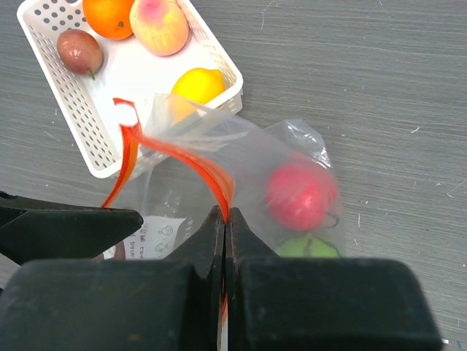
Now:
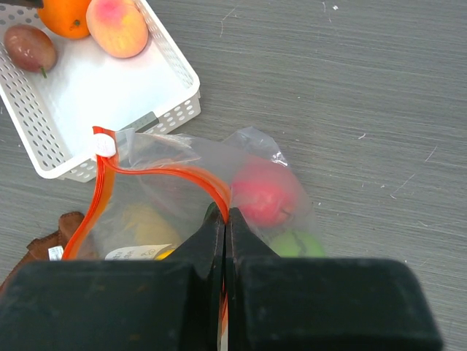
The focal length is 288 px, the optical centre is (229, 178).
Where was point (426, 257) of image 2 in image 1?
out of view
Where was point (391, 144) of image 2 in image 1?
[449, 138]
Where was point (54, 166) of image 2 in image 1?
[105, 166]
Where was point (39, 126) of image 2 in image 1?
[90, 127]
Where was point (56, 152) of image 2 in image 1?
[106, 151]
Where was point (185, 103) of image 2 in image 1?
[228, 102]
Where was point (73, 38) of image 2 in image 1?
[117, 39]
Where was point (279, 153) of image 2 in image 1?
[324, 149]
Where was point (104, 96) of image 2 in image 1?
[148, 95]
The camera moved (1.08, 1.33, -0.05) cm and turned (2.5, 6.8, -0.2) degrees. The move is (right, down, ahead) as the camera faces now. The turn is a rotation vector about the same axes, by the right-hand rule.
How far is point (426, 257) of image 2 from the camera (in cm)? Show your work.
Same point in image 1: out of view, so can't triangulate
Estimated depth ≈ 35.3 cm
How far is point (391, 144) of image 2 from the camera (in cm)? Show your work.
Same point in image 1: (449, 138)
Lens distortion: small
With the camera's turn undone = (449, 138) rotated by (-2.5, -6.8, 0.2) degrees = (398, 154)
Disparity in y = 154 - 144 = 10 px
Pixels from centre = 154 - 178 = -24 px
Depth = (focal length × move down - pixels from centre × move ahead) / disparity = (288 × 1.33 - (-24) × (-0.05)) / 10 = (383.04 - 1.2) / 10 = 381.84 / 10 = 38.2 cm
